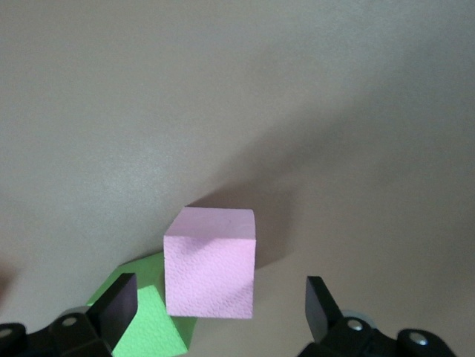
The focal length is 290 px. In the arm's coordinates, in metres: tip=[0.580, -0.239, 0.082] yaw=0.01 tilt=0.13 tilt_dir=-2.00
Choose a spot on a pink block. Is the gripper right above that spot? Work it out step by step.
Pink block: at (208, 242)
Going straight down, the gripper lands at: (226, 268)
Gap right in the image ≈ -0.011 m
Gap up in the image ≈ 0.019 m
Image right, in the arm's axes = (cos(yaw), sin(yaw)) = (cos(0.01), sin(0.01)) = (1.000, 0.010)
Image up, in the arm's axes = (-sin(yaw), cos(yaw)) = (-0.010, 1.000)
Move = gap right × image right + gap up × image up = -0.011 × (1.000, 0.010) + 0.019 × (-0.010, 1.000) = (-0.011, 0.019) m
Goal = tip + move = (0.580, -0.239) + (-0.011, 0.019) = (0.569, -0.220) m
Distance to move = √((-0.011)² + 0.019²) = 0.022 m
Lined up (within 0.02 m)? 0.022 ≥ 0.02, so no
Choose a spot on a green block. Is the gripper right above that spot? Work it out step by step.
Green block: at (156, 334)
Going straight down, the gripper lands at: (226, 268)
Gap right in the image ≈ -0.054 m
Gap up in the image ≈ -0.055 m
Image right, in the arm's axes = (cos(yaw), sin(yaw)) = (cos(0.01), sin(0.01)) = (1.000, 0.010)
Image up, in the arm's axes = (-sin(yaw), cos(yaw)) = (-0.010, 1.000)
Move = gap right × image right + gap up × image up = -0.054 × (1.000, 0.010) + (-0.055) × (-0.010, 1.000) = (-0.053, -0.056) m
Goal = tip + move = (0.580, -0.239) + (-0.053, -0.056) = (0.527, -0.295) m
Distance to move = √((-0.053)² + (-0.056)²) = 0.077 m
Lined up (within 0.02 m)? 0.077 ≥ 0.02, so no
